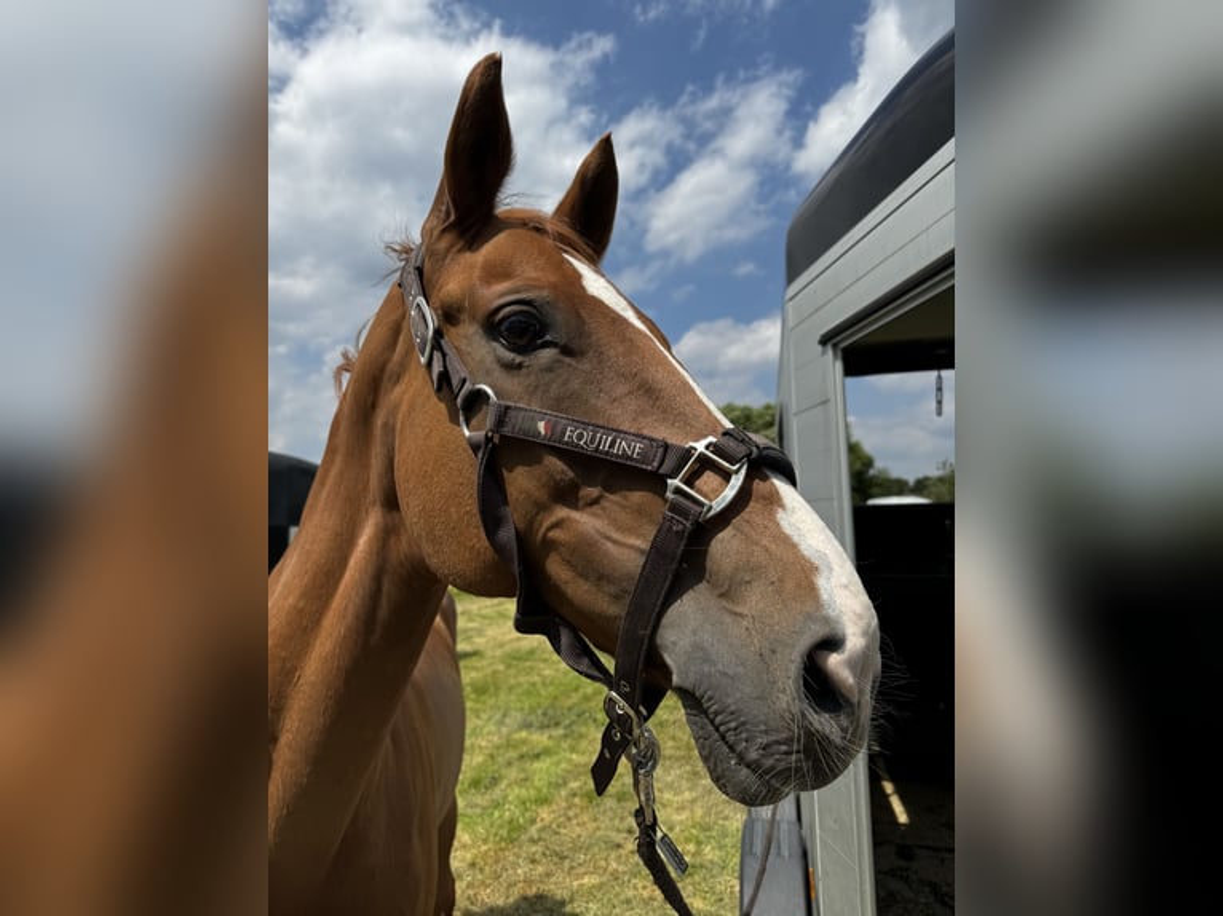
Prompt: Measure the width of the metal buckle seen at x=717, y=463 from the image. (Unit: centimeters) Answer in JSON.
Response: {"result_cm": 5.5}

Prompt: Estimate the camera's range to the metal buckle seen at x=717, y=463. (Unit: centimeters) Answer in JSON.
Response: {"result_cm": 62.6}

